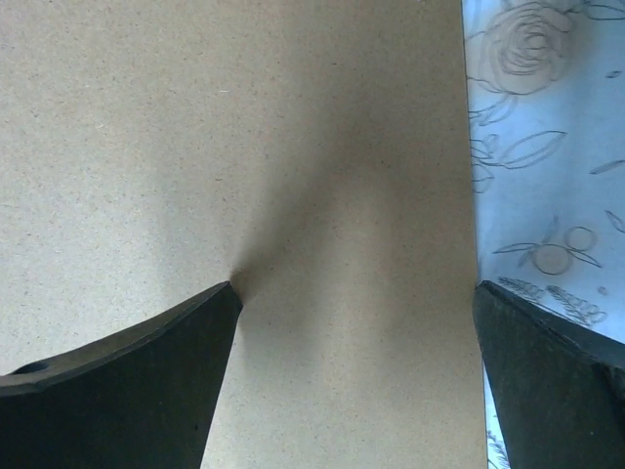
**Question:** Camera-to-pixel <217, 78> range?
A) 13.8 inches
B) 9.3 inches
C) 4.2 inches
D) 6.3 inches
**Answer:** D

**Question:** Camera-to-pixel <318, 327> range?
A) 28.7 inches
B) 6.6 inches
C) 13.8 inches
D) 59.8 inches
**Answer:** B

**Question:** Camera-to-pixel <136, 227> range?
A) 12.0 inches
B) 2.5 inches
C) 7.1 inches
D) 4.2 inches
**Answer:** C

**Question:** Camera-to-pixel <19, 380> range?
A) 0.8 inches
B) 1.2 inches
C) 2.8 inches
D) 1.8 inches
**Answer:** C

**Question:** Camera-to-pixel <393, 364> range?
A) 29.0 inches
B) 13.7 inches
C) 6.5 inches
**Answer:** C

**Question:** Camera-to-pixel <312, 336> range?
A) 6.7 inches
B) 1.0 inches
C) 1.8 inches
D) 3.5 inches
**Answer:** A

**Question:** please estimate depth for pixel <16, 191>
A) 7.6 inches
B) 18.6 inches
C) 11.9 inches
D) 29.0 inches
**Answer:** A

